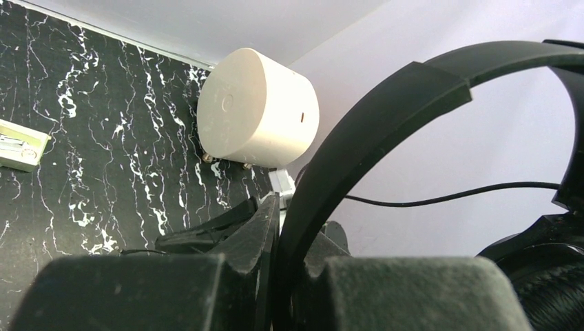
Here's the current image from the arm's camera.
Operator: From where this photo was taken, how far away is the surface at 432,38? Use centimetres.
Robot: Its depth is about 70.1 cm.
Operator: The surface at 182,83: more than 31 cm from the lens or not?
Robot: Yes
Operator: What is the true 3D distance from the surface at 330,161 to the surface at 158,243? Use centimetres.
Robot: It comes to 32.8 cm.
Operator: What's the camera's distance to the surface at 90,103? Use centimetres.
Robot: It's roughly 54.2 cm from the lens.
